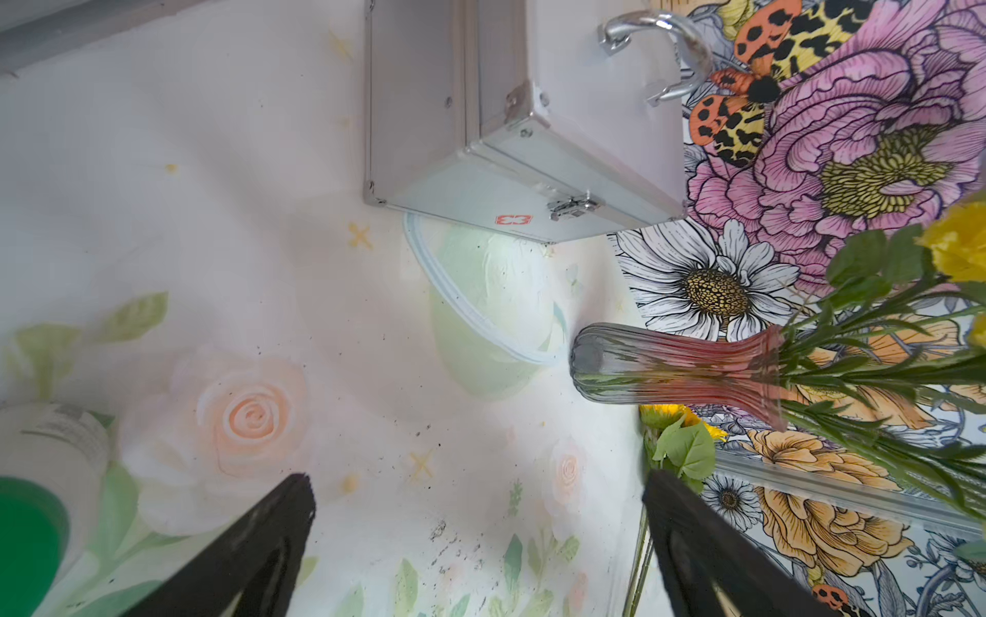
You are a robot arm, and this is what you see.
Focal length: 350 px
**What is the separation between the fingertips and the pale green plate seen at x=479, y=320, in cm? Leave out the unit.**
25.9

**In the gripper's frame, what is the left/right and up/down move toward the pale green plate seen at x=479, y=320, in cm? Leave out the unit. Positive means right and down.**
[-0.3, 8.9]

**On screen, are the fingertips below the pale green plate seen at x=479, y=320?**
yes

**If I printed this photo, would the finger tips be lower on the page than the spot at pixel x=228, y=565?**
no

